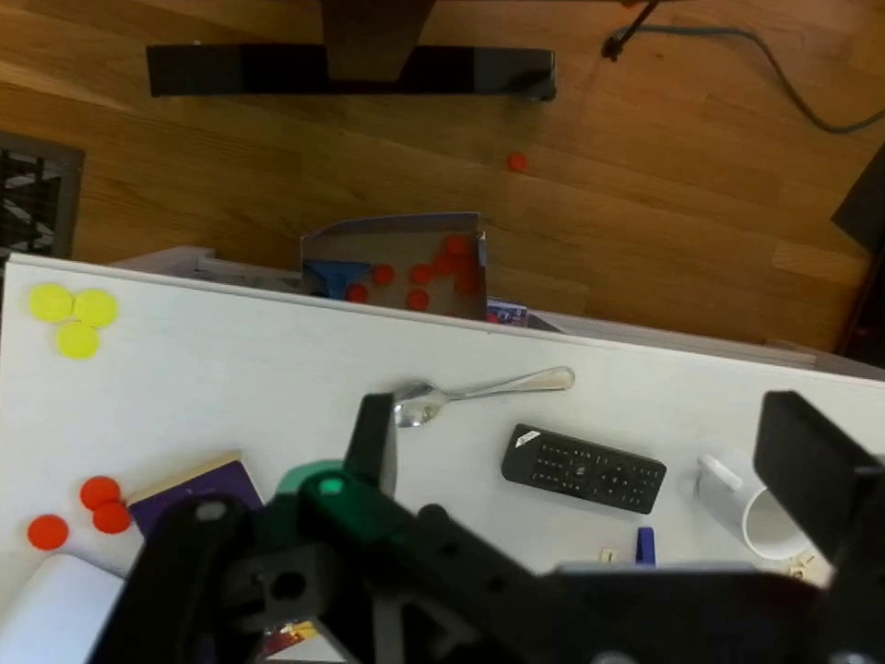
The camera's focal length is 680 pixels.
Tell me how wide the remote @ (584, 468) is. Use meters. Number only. 0.057
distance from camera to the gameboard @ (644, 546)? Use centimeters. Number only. 69.9
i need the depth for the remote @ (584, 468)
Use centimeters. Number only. 65.4
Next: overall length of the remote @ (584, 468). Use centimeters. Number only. 15.8
